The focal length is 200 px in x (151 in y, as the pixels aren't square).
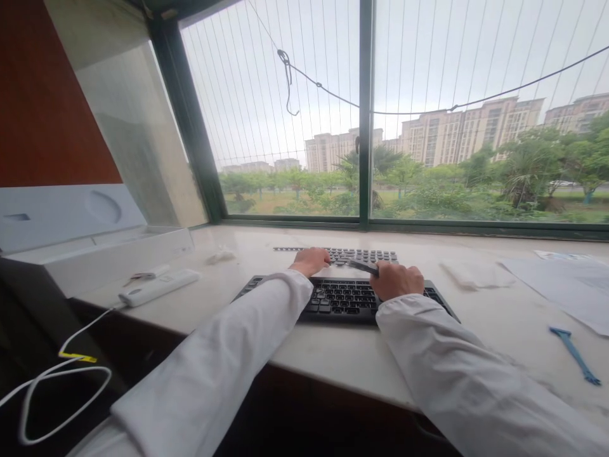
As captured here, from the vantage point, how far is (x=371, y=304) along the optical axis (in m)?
0.373

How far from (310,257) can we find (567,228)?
978mm

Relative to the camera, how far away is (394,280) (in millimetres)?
331

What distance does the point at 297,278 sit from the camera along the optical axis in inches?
14.64

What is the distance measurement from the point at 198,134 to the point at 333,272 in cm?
117.6

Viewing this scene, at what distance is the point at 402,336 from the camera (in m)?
0.263

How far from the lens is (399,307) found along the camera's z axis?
0.928 feet

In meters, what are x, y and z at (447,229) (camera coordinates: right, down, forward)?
(0.625, 0.003, 0.795)

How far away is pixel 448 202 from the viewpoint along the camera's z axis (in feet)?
14.593

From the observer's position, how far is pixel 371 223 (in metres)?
0.890

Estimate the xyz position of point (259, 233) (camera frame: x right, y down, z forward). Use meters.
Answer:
(-0.216, 0.031, 1.002)

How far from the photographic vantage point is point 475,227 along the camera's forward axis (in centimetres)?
74.1

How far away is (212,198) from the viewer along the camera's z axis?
4.124 ft

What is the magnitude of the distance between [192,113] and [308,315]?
1.326 metres

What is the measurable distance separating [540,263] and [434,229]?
0.370 metres

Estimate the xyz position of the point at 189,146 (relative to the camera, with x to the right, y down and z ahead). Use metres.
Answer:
(-0.627, -0.593, 1.147)
